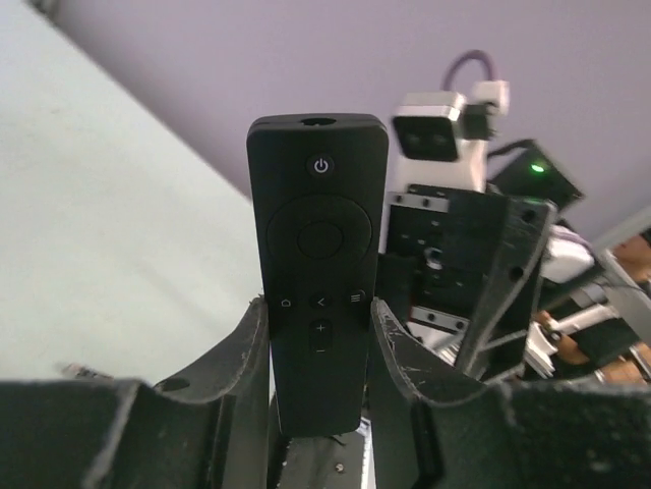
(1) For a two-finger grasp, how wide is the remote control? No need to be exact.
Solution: approximately 0.04 m
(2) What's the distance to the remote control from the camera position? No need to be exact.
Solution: approximately 0.11 m
